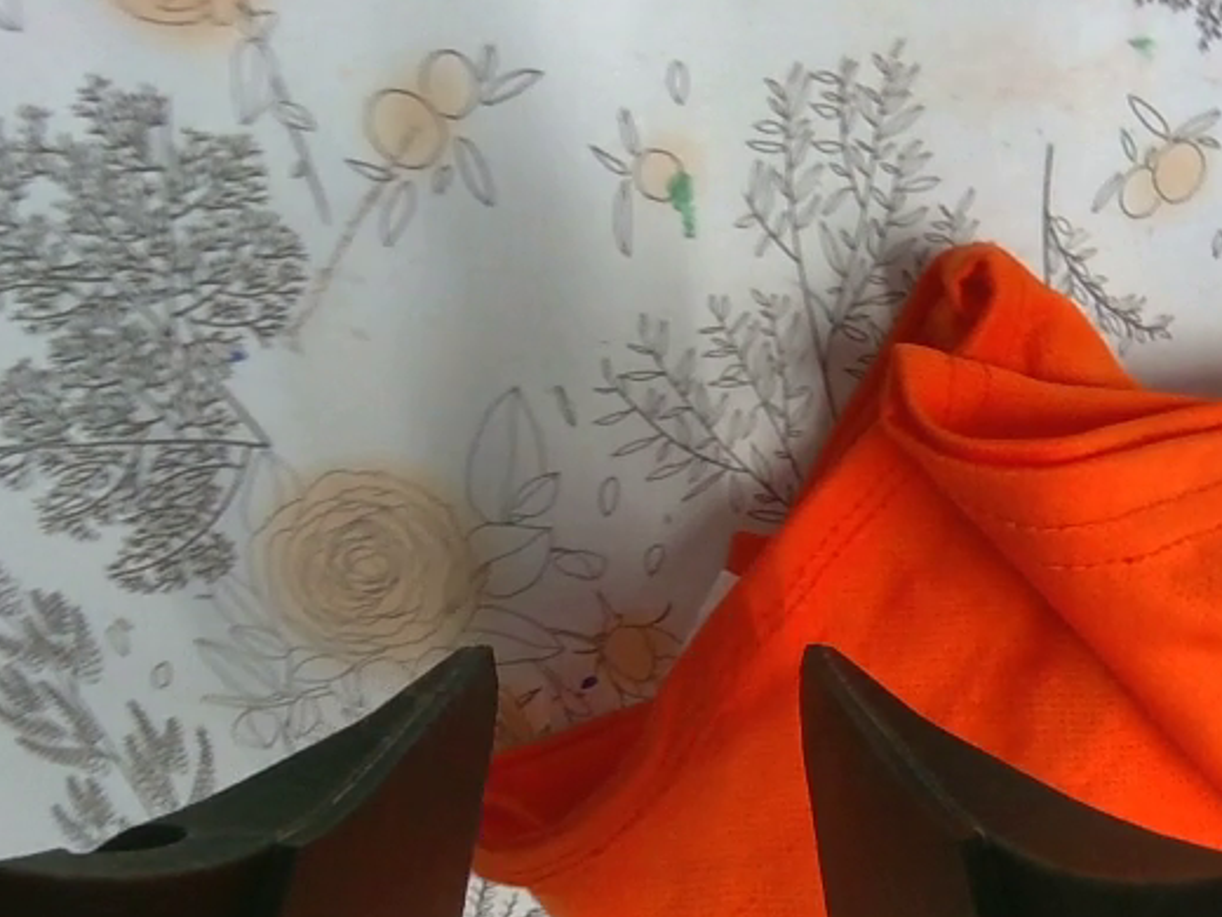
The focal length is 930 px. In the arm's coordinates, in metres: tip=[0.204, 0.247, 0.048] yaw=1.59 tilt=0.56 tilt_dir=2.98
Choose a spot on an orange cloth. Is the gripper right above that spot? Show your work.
Orange cloth: at (1131, 586)
Spot straight below the gripper: (628, 591)
Offset right in the picture ≈ 0.074 m
Offset up in the picture ≈ 0.016 m
Picture right, in the arm's axes = (cos(yaw), sin(yaw)) = (cos(1.59), sin(1.59)) = (-0.019, 1.000)
Picture up, in the arm's axes = (-sin(yaw), cos(yaw)) = (-1.000, -0.019)
Move = offset right × picture right + offset up × picture up = 0.074 × (-0.019, 1.000) + 0.016 × (-1.000, -0.019) = (-0.017, 0.074) m
New position = tip + move = (0.204, 0.247) + (-0.017, 0.074) = (0.187, 0.321) m
Distance to move = √((-0.017)² + 0.074²) = 0.076 m
Lined up (within 0.02 m)? 0.076 ≥ 0.02, so no
